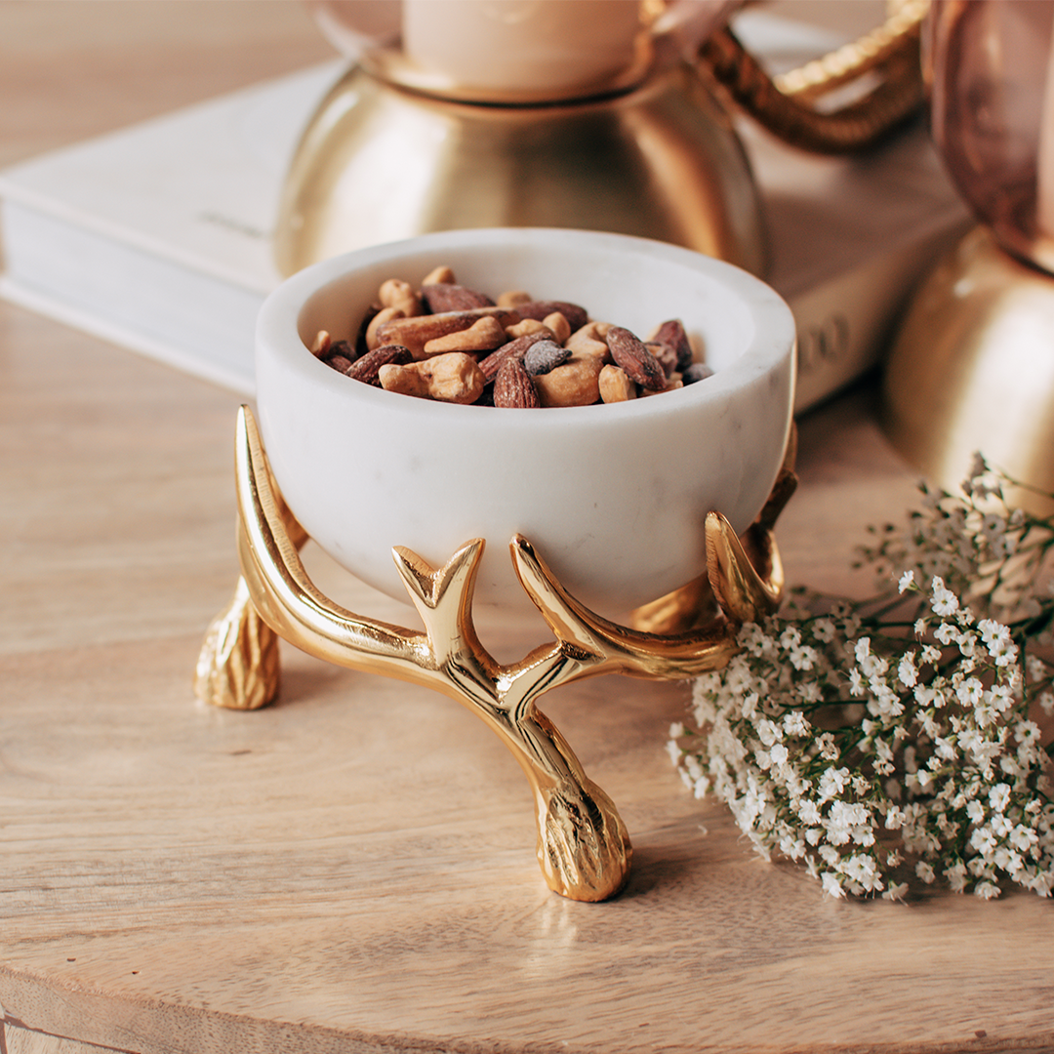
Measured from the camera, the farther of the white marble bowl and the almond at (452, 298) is the almond.
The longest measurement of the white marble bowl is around 4.9 inches.
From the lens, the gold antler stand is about 18.5 inches away.
